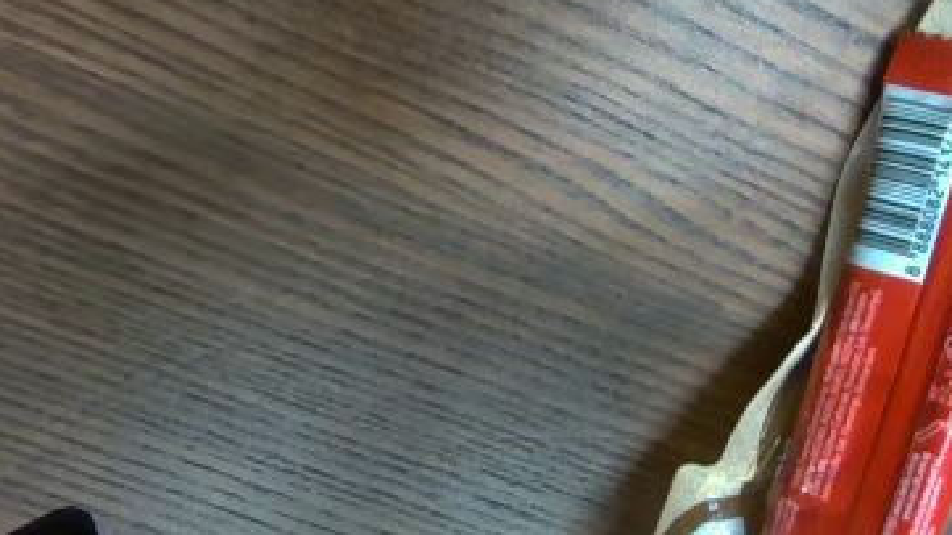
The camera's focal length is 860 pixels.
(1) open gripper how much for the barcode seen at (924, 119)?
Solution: About 1.3cm across.
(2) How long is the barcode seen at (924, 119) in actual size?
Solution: around 3.2cm
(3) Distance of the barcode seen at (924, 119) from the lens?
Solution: 14.9cm or so.
